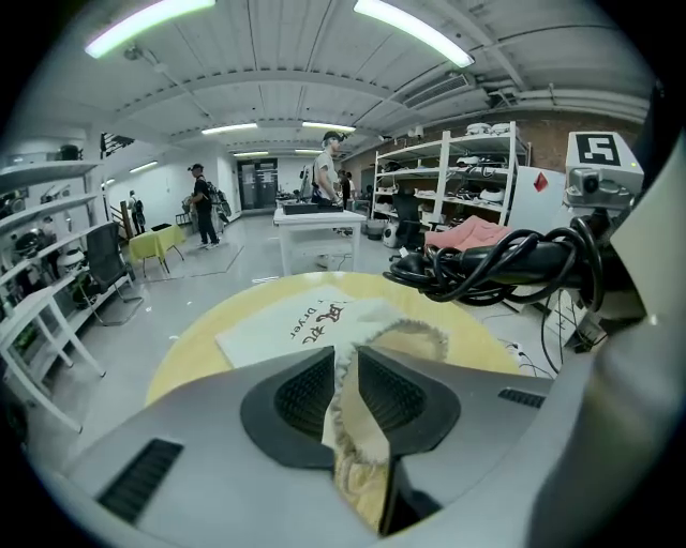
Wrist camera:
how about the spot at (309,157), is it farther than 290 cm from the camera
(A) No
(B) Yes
B
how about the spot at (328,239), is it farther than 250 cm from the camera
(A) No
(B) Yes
A
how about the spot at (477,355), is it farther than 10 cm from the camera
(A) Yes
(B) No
A
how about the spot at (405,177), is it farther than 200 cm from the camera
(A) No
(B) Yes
B
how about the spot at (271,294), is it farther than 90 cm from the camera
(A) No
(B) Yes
A
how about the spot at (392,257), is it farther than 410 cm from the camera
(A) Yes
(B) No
B
